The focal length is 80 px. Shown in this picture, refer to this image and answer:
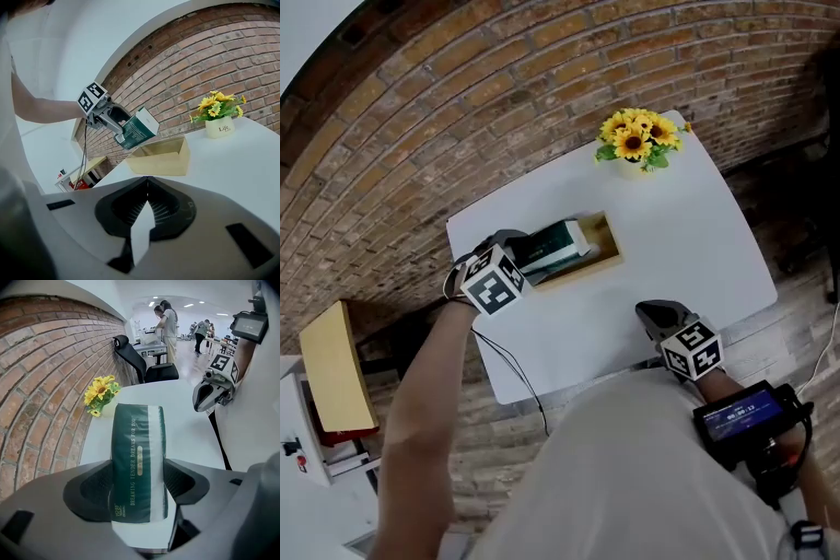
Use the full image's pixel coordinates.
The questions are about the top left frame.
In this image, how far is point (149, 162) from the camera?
260mm

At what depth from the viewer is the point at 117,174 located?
429 millimetres

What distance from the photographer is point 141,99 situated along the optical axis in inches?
22.05

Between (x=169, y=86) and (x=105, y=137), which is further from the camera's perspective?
(x=105, y=137)

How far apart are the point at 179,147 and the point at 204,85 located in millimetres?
373

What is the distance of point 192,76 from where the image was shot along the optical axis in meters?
0.33

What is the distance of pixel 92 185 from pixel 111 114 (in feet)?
8.46

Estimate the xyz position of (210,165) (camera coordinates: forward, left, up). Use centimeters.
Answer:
(17.7, -19.4, -7.3)

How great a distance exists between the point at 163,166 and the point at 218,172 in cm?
15.2

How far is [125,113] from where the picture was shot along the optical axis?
31.7 centimetres

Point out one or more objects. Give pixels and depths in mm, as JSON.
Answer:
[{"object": "wooden holder", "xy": [161, 158], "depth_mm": 224}]

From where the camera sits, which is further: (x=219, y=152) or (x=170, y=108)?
(x=170, y=108)

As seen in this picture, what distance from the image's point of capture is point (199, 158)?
9.01 inches

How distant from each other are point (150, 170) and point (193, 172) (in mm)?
144

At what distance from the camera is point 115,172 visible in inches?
18.43

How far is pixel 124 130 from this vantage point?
26.6 centimetres

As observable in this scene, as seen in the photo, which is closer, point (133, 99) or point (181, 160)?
point (181, 160)

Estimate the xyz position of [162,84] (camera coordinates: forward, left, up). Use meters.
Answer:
(0.440, -0.133, 0.339)
